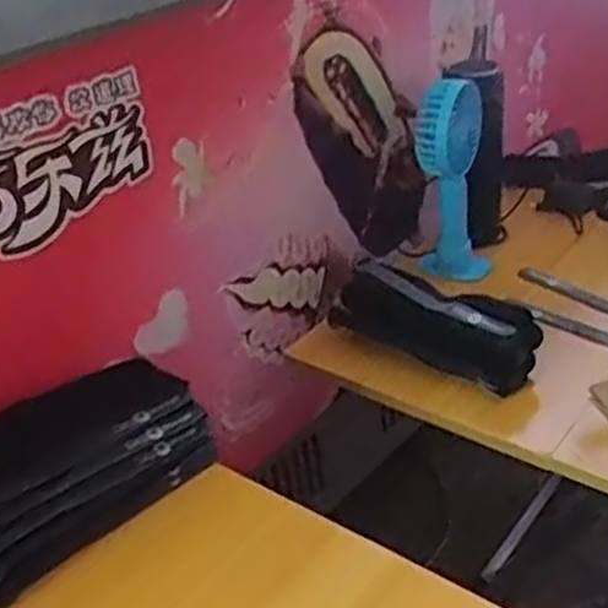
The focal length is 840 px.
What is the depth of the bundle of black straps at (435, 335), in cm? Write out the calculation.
Edge pixels: (346, 282), (535, 363)
True size: about 20.5 cm
Size in pixels = sqrt((535 - 346)^2 + (363 - 282)^2) = 206 px
Distance = focal length * true size / size in pixels = 840 * 20.5 / 206 = 83.6 cm
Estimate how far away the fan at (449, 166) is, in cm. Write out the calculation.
Edge pixels: (446, 77), (457, 281)
True size: about 22.7 cm
Size in pixels = sqrt((457 - 446)^2 + (281 - 77)^2) = 204 px
Distance = focal length * true size / size in pixels = 840 * 22.7 / 204 = 93.5 cm
